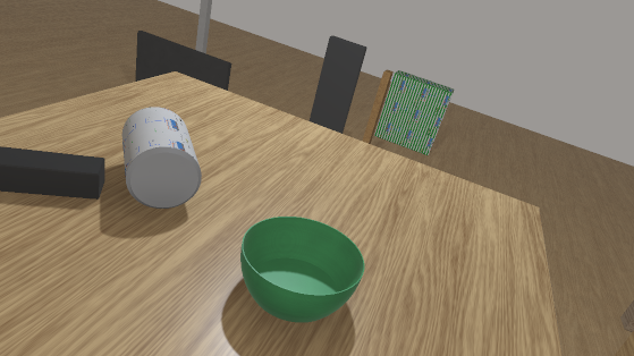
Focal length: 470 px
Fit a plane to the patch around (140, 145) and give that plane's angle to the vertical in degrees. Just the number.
49
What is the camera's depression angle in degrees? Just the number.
27
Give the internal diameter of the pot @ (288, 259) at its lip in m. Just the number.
0.111
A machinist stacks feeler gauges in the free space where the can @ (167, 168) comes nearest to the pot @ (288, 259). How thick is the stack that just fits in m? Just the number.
0.098
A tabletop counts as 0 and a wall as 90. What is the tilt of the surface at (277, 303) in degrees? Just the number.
76
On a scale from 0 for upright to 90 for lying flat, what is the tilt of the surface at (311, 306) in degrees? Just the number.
9
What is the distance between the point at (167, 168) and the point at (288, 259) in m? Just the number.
0.154
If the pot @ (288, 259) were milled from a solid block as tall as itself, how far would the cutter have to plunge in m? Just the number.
0.043
